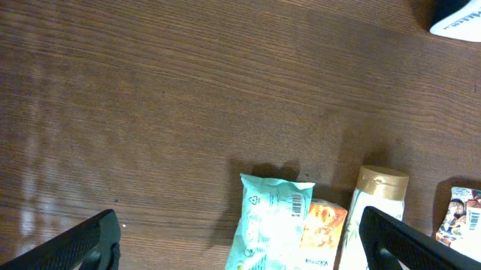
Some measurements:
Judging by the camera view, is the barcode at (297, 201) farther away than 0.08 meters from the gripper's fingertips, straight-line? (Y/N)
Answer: Y
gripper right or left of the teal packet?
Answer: left
